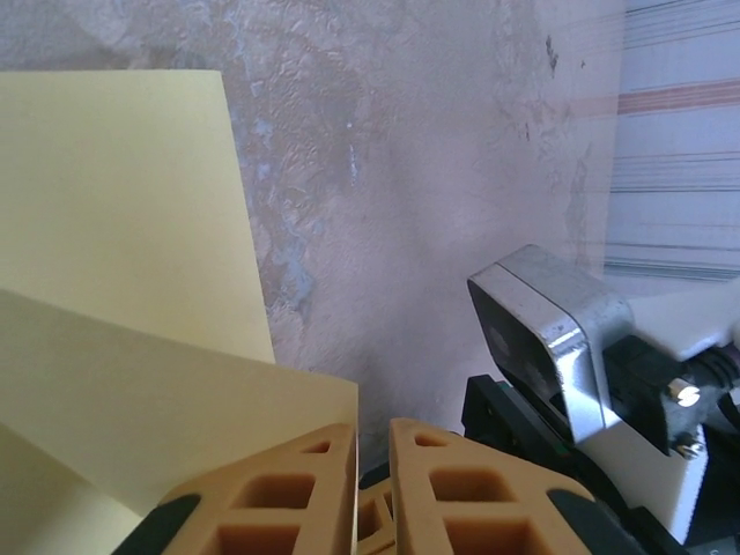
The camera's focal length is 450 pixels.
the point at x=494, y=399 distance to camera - 16 cm.
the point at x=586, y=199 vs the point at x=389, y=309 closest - The point at x=389, y=309.
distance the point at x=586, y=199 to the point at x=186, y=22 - 45 cm.
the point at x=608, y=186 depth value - 57 cm.
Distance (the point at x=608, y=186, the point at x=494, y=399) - 51 cm.
